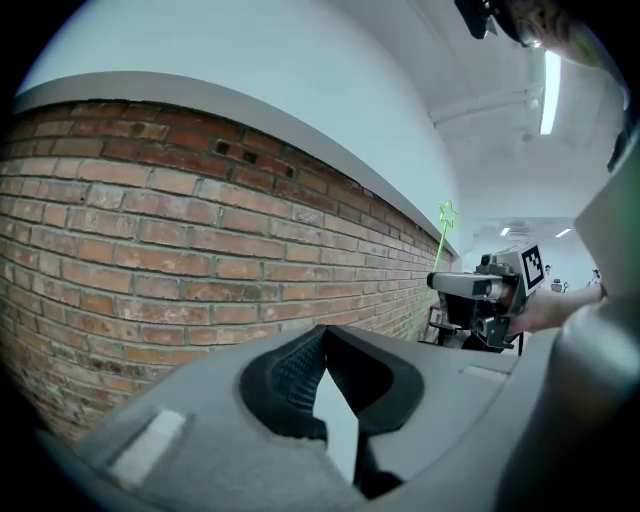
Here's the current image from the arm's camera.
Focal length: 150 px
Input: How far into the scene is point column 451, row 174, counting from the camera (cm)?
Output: 130.1
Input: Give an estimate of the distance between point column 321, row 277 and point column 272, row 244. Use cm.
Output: 19.5
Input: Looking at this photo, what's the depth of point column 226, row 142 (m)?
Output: 0.295
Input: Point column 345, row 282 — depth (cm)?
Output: 56.2
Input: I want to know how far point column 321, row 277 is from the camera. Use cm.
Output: 49.4
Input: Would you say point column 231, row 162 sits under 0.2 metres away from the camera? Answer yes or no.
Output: No
